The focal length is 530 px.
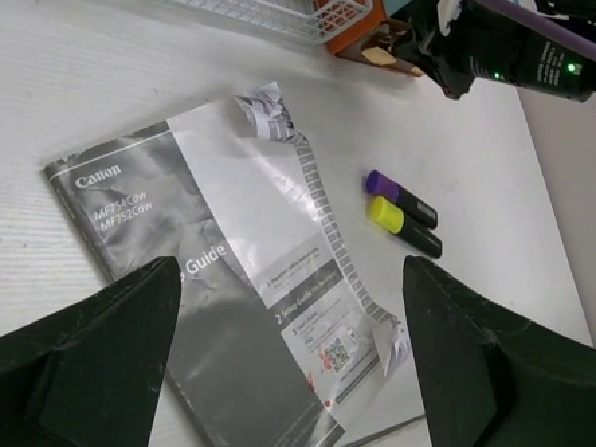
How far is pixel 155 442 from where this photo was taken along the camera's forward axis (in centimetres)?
31.3

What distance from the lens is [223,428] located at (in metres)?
0.334

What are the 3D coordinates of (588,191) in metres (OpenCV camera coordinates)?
(0.453, -0.050, 0.804)

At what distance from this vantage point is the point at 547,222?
799mm

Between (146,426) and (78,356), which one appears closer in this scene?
(78,356)

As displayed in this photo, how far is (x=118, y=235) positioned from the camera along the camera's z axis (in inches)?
12.83

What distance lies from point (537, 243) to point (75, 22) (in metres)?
0.659

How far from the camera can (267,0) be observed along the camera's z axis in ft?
1.638

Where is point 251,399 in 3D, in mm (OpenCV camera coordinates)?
(-31, 116, 351)

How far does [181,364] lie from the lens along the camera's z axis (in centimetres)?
32.9

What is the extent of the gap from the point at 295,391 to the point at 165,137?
19.9cm

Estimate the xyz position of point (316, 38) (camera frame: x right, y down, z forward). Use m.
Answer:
(0.018, -0.187, 0.525)

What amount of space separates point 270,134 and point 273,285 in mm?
109

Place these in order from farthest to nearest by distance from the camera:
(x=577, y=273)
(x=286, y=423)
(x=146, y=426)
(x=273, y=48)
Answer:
(x=577, y=273) → (x=273, y=48) → (x=286, y=423) → (x=146, y=426)

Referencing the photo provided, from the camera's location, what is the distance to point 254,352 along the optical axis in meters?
0.363

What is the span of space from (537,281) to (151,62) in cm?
58.4

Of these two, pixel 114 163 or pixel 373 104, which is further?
pixel 373 104

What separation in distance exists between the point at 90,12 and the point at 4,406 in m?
0.361

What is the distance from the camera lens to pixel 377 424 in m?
0.437

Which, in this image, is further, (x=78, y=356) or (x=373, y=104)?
(x=373, y=104)

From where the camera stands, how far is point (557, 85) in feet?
1.265

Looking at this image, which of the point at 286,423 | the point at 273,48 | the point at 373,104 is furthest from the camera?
the point at 373,104

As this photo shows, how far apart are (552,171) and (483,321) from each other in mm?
850
